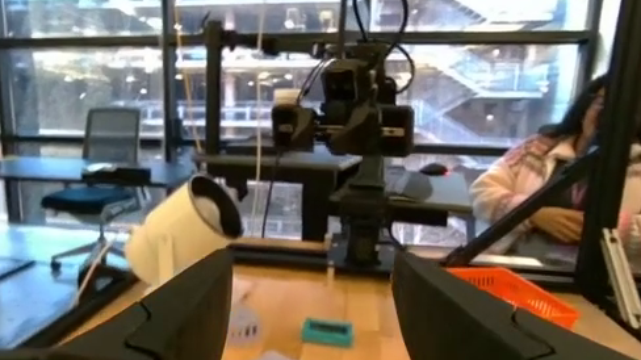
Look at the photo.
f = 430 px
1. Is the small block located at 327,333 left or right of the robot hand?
Right, judging by the image.
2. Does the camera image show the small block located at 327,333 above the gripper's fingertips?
No.
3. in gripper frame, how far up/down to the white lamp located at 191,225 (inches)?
Shift 5.5 in down.
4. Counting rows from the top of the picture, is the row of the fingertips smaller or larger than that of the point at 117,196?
The row number is larger for the fingertips.
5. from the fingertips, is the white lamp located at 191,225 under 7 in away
no
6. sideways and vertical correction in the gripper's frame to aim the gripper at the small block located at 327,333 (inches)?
Move 2.3 in right and 11.3 in down.
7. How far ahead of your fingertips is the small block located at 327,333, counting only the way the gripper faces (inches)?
Still 13.5 in.
